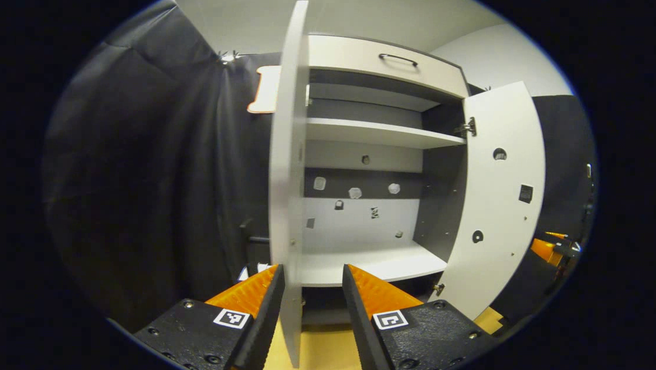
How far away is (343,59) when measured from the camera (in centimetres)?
36.3

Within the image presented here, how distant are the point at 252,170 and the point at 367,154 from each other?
0.51 metres

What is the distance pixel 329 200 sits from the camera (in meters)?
0.73

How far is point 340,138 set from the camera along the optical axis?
0.60 m

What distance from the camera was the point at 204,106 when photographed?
2.098 feet

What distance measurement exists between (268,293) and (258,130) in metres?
0.82

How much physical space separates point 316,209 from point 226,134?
0.58 meters

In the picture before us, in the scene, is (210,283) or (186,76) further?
(210,283)

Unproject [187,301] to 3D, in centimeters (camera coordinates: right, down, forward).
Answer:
(-6.9, 6.7, 5.5)

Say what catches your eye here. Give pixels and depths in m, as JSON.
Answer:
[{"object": "white shoe cabinet", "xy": [386, 61], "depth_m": 0.371}]

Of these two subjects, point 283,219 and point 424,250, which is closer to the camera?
point 283,219

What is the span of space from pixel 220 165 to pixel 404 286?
1.02 m

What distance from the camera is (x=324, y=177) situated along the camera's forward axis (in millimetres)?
713

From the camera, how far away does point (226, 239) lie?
0.82 meters

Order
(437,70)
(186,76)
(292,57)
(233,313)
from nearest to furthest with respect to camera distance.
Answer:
(233,313), (292,57), (437,70), (186,76)

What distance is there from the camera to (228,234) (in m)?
0.81

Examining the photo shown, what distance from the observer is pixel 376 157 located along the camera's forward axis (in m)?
0.70

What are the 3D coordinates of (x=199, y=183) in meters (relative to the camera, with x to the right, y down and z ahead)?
(-0.556, -0.006, 0.673)
